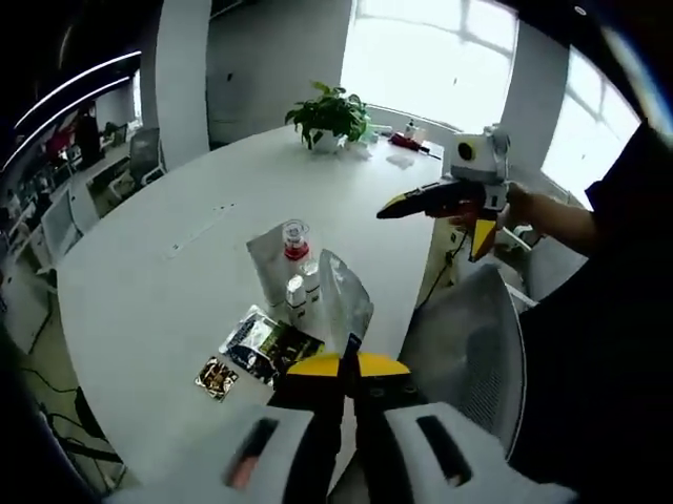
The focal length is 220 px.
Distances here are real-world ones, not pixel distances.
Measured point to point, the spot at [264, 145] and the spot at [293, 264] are 1035 mm apart.
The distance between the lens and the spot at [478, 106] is 1565 mm.
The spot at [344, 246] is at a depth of 554 mm.
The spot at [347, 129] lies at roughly 938 mm from the camera.
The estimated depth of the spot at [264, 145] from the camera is 1092 mm.
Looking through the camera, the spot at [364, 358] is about 104 mm away.
